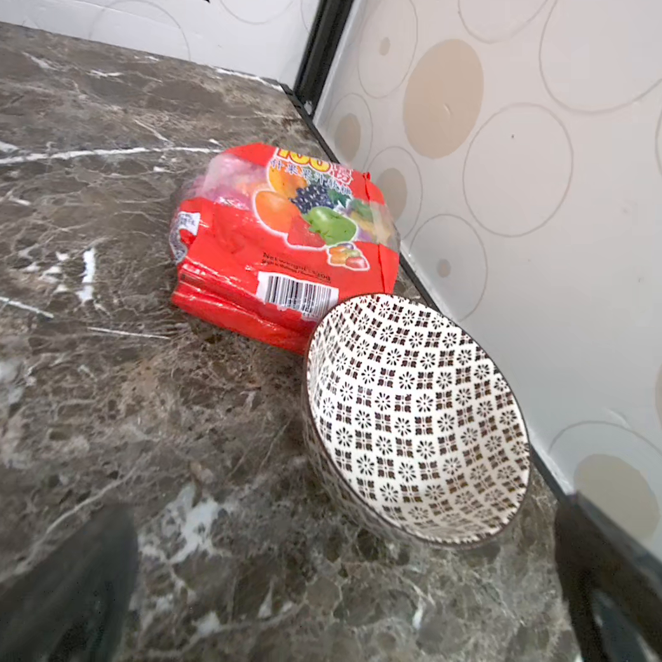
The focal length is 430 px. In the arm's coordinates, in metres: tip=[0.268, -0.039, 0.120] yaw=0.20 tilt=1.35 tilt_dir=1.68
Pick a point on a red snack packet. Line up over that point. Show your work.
Red snack packet: pixel (286, 241)
Spot straight below the gripper: (243, 645)
Offset right in the picture ≈ -0.017 m (measured in the arm's xy plane; from this camera angle, the point appears right of the landing spot)
Offset up in the picture ≈ 0.172 m
Picture right, in the arm's axes = (cos(yaw), sin(yaw)) = (cos(0.20), sin(0.20)) = (0.980, 0.199)
Picture up, in the arm's axes = (-sin(yaw), cos(yaw)) = (-0.199, 0.980)
Move = offset right * picture right + offset up * picture up = -0.017 * (0.980, 0.199) + 0.172 * (-0.199, 0.980) = (-0.051, 0.165) m
Target = tip + move = (0.268, -0.039) + (-0.051, 0.165) = (0.217, 0.126) m
Length of the move = sqrt((-0.051)^2 + 0.165^2) = 0.173 m
Lined up already (within 0.02 m)? 0.173 >= 0.02, so no
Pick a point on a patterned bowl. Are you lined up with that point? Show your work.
Patterned bowl: pixel (418, 420)
Spot straight below the gripper: (243, 645)
Offset right in the picture ≈ 0.079 m
Offset up in the picture ≈ 0.098 m
Picture right, in the arm's axes = (cos(yaw), sin(yaw)) = (cos(0.20), sin(0.20)) = (0.980, 0.199)
Picture up, in the arm's axes = (-sin(yaw), cos(yaw)) = (-0.199, 0.980)
Move = offset right * picture right + offset up * picture up = 0.079 * (0.980, 0.199) + 0.098 * (-0.199, 0.980) = (0.058, 0.112) m
Target = tip + move = (0.268, -0.039) + (0.058, 0.112) = (0.326, 0.073) m
Length of the move = sqrt(0.058^2 + 0.112^2) = 0.126 m
Lined up (within 0.02 m)? 0.126 >= 0.02, so no
